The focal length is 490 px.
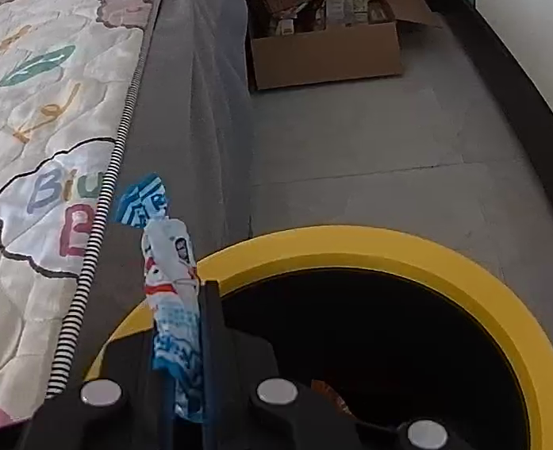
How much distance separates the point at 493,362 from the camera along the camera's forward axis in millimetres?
269

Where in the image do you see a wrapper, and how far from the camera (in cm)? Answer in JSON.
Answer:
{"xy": [173, 293], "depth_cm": 11.6}

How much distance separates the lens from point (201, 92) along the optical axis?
0.592m

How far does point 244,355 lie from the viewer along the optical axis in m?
0.095

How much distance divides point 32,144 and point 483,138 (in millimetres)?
1050

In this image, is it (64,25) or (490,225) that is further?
(490,225)

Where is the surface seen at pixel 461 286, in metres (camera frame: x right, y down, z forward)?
(0.113, 0.039, 0.280)

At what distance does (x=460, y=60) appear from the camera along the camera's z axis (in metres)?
1.348

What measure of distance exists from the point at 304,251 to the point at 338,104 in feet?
3.450

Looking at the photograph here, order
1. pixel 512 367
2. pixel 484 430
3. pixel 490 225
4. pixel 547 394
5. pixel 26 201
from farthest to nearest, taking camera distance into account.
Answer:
pixel 490 225 → pixel 26 201 → pixel 484 430 → pixel 512 367 → pixel 547 394

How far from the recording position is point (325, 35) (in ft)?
4.250

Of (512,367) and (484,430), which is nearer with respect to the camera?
(512,367)

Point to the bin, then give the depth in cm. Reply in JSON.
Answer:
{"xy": [534, 340], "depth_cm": 24.5}

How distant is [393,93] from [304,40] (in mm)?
291

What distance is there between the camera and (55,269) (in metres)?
0.295

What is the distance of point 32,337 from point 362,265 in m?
0.209

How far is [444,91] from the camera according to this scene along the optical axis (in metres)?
1.267

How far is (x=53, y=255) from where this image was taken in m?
0.301

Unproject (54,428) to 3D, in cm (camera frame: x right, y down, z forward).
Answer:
(-3.3, 3.3, 6.6)
